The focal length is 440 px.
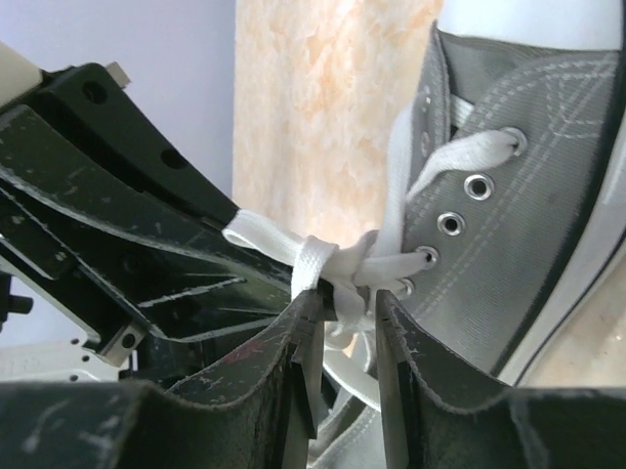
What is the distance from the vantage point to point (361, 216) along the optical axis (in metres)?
0.30

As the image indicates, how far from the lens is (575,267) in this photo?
0.13m

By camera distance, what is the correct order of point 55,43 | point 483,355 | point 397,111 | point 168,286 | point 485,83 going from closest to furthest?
point 485,83, point 483,355, point 168,286, point 397,111, point 55,43

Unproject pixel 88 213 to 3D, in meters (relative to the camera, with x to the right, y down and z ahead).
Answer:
(-0.072, -0.007, 0.150)

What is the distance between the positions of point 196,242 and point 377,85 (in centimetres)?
17.4

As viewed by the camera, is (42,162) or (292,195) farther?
(292,195)

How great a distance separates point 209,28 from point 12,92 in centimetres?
58.0

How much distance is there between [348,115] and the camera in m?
0.32

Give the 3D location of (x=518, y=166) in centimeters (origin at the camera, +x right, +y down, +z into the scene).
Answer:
(6.0, -2.0, 12.3)

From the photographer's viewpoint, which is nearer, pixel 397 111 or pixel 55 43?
pixel 397 111

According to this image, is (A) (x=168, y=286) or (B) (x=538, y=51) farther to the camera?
(A) (x=168, y=286)

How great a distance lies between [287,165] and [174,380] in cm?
23.9

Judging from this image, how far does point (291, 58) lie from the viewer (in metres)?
0.43

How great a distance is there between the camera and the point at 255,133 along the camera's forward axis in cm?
56.3

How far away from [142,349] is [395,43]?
369 millimetres

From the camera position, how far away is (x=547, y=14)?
0.358ft

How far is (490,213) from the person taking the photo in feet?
0.43

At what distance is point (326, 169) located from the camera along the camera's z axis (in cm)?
35.8

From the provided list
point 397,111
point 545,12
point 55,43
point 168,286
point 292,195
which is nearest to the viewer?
point 545,12

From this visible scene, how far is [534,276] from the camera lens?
131mm

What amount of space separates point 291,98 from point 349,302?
1.035ft

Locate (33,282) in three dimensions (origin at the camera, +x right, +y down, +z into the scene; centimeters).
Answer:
(-10.1, 1.7, 17.0)

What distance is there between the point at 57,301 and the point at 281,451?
0.433 feet
